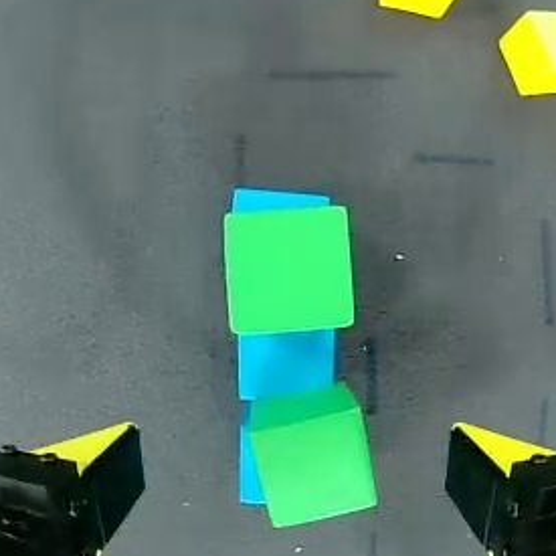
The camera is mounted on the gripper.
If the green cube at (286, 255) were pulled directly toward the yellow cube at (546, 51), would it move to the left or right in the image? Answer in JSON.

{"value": "right"}

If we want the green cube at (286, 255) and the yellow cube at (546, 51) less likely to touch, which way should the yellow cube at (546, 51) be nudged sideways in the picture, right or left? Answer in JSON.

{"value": "right"}

